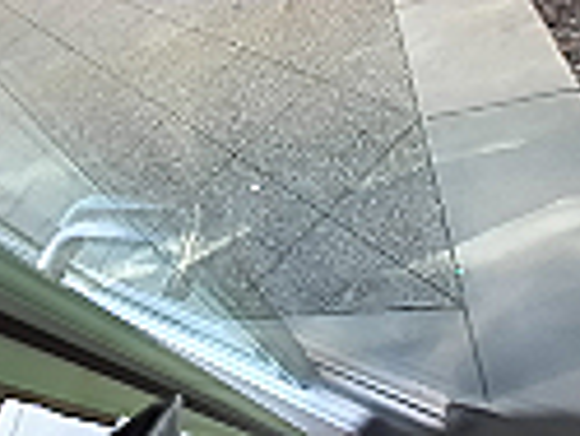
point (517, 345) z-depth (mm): 1051
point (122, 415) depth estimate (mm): 324
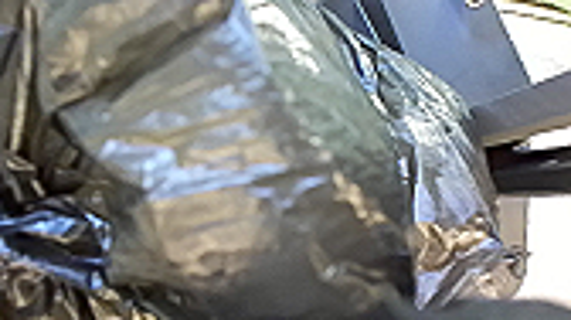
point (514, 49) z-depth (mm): 525
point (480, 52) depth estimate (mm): 505
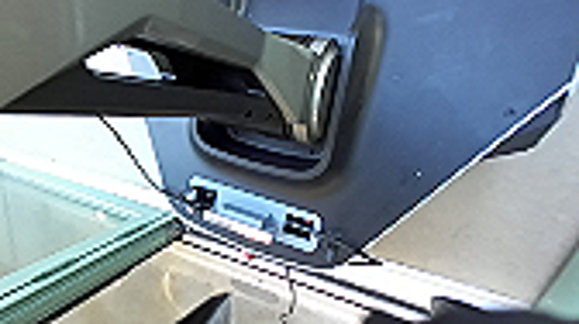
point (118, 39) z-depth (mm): 143
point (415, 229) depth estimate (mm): 678
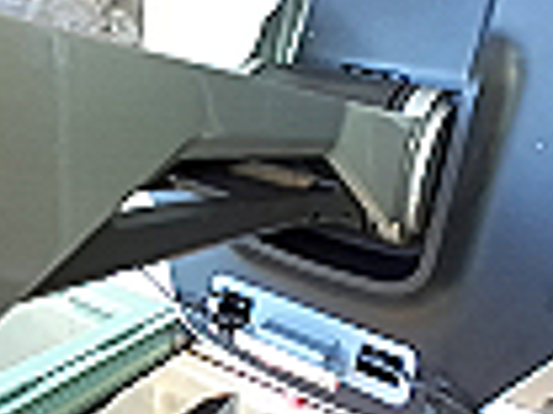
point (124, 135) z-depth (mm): 150
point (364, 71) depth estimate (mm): 456
